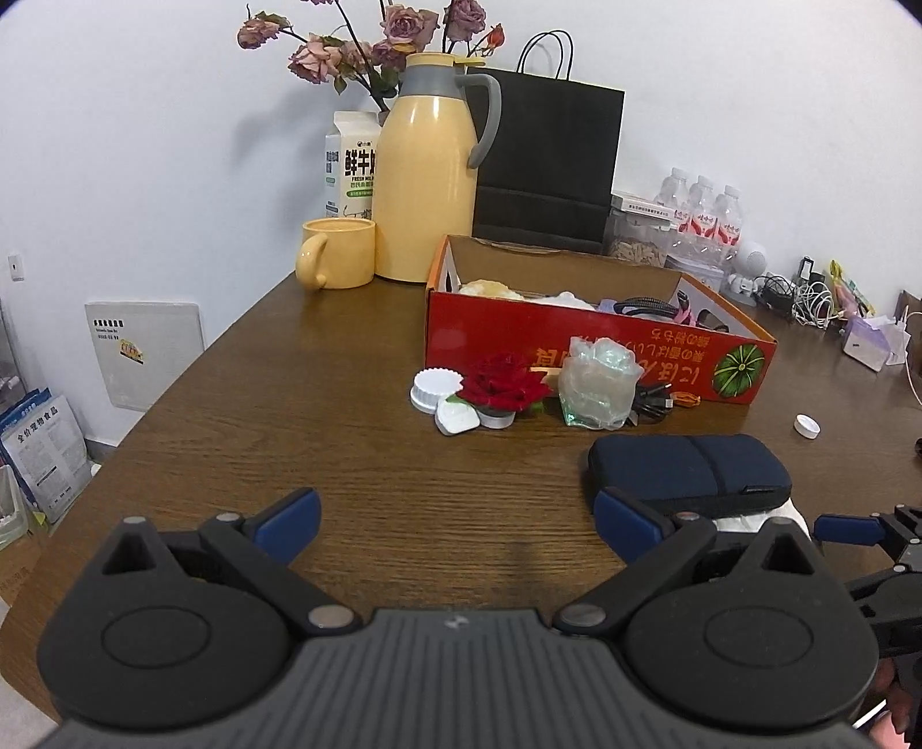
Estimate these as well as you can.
The red flower at (x=501, y=383) has a width of 1.8 inches.
The yellow mug sits 19.2 inches from the camera.
Between the red flower at (x=501, y=383) and the cardboard box at (x=465, y=329), the one more in the foreground is the red flower.
